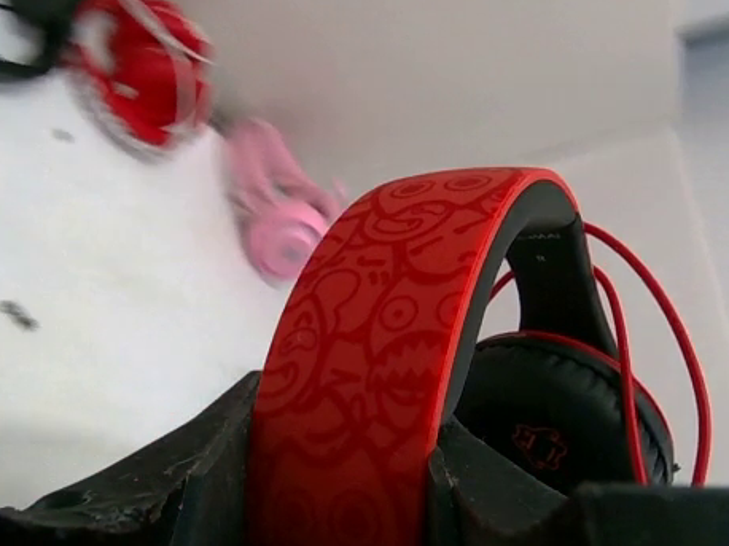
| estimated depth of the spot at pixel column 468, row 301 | 104 mm |
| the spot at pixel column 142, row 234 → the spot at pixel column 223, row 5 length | 257 mm |
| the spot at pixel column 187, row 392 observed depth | 601 mm |
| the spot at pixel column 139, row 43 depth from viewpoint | 570 mm |
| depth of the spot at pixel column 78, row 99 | 551 mm |
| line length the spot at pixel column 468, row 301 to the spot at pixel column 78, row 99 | 543 mm |
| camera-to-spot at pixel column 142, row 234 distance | 593 mm |
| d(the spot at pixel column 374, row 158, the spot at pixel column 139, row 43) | 420 mm |
